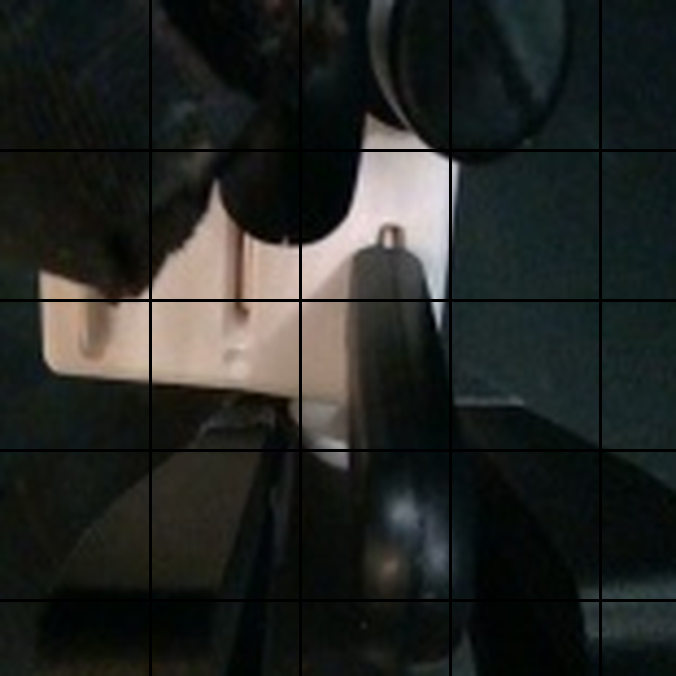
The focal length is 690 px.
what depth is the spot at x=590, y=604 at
roughly 2.9 inches
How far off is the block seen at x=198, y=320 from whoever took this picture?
roughly 4.6 inches
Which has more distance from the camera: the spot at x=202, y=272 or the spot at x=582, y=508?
the spot at x=202, y=272
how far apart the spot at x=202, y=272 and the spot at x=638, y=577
roughly 2.9 inches
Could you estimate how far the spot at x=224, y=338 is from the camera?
roughly 4.6 inches
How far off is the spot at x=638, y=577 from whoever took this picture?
roughly 2.9 inches
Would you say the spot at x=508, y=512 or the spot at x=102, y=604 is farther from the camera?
the spot at x=508, y=512
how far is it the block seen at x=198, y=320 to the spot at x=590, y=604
roughly 2.8 inches
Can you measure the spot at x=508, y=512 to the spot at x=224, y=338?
roughly 2.0 inches
